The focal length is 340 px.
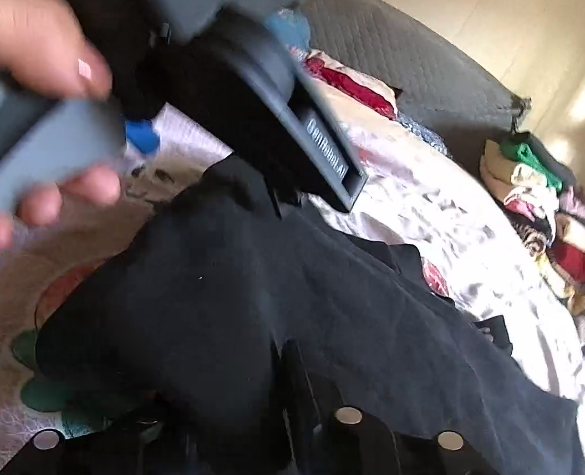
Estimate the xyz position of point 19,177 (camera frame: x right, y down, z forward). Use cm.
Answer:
(-6.6, -1.7, 6.3)

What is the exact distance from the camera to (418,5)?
1662 millimetres

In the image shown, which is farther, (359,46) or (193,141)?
(359,46)

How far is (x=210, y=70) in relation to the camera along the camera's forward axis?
0.08m

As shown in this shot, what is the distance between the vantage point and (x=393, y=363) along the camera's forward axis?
0.524 ft

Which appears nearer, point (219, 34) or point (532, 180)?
point (219, 34)

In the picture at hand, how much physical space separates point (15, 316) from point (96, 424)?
0.190 feet

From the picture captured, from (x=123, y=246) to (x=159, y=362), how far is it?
0.09 m

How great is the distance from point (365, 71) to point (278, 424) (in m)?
1.95

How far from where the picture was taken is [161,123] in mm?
284

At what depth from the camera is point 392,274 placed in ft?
0.77

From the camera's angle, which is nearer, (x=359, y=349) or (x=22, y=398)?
(x=22, y=398)

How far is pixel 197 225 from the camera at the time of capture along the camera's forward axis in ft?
0.49

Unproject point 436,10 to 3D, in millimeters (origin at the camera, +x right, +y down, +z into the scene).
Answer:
(945, -1426, 1653)

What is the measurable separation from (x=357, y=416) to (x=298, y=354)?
0.04m

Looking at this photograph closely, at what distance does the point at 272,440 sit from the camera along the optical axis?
93 millimetres

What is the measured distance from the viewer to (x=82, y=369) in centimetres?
9.2

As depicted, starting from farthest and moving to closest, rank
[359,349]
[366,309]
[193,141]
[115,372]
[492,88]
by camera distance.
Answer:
[492,88] > [193,141] > [366,309] > [359,349] > [115,372]

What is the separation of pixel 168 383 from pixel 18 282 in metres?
0.09

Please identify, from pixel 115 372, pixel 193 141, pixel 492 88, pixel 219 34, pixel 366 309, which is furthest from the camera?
pixel 492 88

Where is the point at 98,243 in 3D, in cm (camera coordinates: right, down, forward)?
(-10.0, 0.2, 15.6)

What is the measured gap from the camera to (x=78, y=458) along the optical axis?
0.06m

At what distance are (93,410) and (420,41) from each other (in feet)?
6.97
